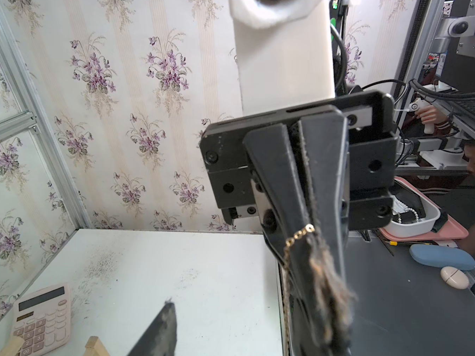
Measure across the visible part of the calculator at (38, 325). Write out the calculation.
Physical span ≈ 14.0 cm
Edge pixels: (12, 323), (70, 328)
Span in pixels = √((70 - 12)² + (328 - 323)²) = 58 px
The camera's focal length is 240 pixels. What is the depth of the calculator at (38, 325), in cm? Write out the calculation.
Distance = focal length × physical span / span in pixels = 240 × 14.0 / 58 = 57.9 cm
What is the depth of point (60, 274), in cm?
69.8
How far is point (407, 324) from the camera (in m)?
0.56
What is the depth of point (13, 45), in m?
0.62
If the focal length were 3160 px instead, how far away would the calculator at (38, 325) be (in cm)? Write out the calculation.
Distance = focal length × physical span / span in pixels = 3160 × 14.0 / 58 = 762.8 cm
